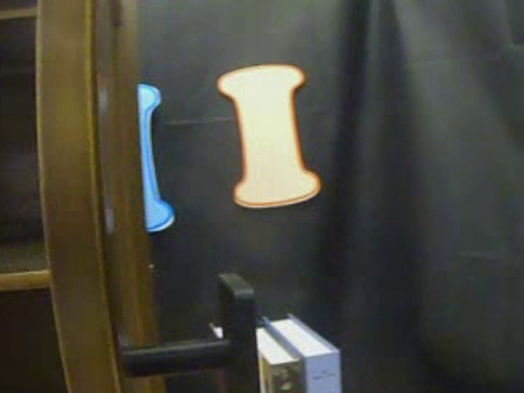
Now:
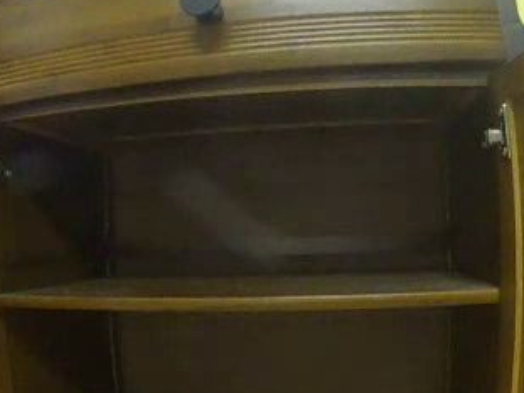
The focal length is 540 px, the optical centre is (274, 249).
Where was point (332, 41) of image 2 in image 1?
out of view
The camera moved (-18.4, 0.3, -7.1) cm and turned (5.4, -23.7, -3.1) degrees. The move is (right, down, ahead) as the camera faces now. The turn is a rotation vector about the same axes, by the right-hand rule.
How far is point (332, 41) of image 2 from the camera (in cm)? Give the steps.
Match in image 1: out of view, so can't triangulate
Depth by eye: about 49.6 cm
